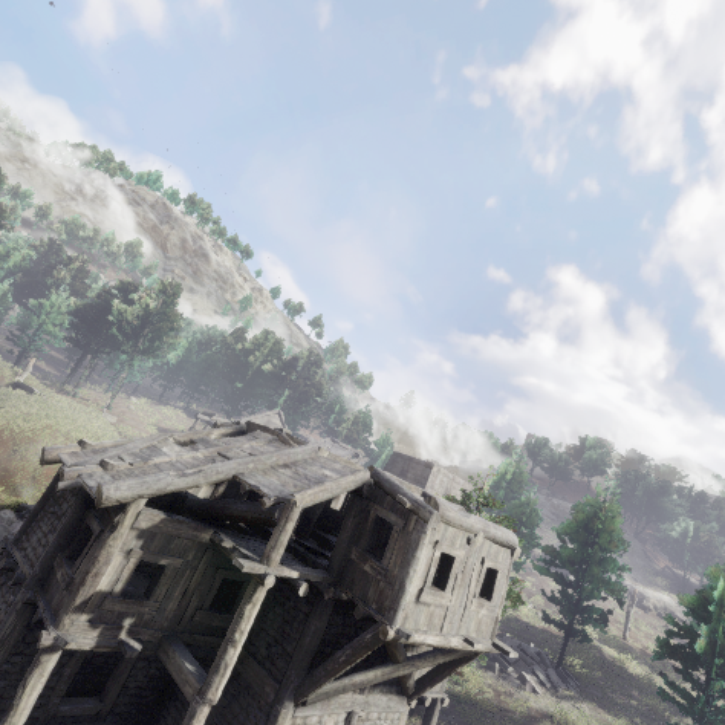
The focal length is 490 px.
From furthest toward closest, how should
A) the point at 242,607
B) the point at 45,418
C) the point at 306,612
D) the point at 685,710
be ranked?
the point at 45,418 > the point at 685,710 > the point at 306,612 > the point at 242,607

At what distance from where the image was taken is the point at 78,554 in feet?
41.6

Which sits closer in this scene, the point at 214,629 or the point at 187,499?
the point at 214,629

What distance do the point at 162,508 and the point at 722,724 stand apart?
76.9ft

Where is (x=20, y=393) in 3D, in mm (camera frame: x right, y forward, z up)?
(-21243, 31452, -2068)

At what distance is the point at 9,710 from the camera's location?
10.6 m

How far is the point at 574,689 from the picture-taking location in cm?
2656

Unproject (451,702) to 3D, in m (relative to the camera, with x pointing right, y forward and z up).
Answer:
(4.11, 22.02, -15.57)

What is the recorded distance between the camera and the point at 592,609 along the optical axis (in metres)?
26.9

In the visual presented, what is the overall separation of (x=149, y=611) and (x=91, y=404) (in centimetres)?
4043

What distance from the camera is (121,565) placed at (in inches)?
462

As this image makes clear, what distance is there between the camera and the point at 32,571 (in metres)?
12.7

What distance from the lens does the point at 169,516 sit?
1232 centimetres

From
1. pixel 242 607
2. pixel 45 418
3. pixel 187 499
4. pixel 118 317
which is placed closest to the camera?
pixel 242 607

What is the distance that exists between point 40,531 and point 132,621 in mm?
4229

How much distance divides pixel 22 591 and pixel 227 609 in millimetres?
5012

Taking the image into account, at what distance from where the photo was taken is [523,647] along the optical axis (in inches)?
1106

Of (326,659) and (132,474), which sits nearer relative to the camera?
(326,659)

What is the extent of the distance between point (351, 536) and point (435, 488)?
23424mm

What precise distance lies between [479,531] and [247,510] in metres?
6.19

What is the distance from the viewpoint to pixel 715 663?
19969 mm

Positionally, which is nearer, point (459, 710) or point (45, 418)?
point (459, 710)

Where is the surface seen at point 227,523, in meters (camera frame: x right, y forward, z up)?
(-4.38, 16.13, -5.32)
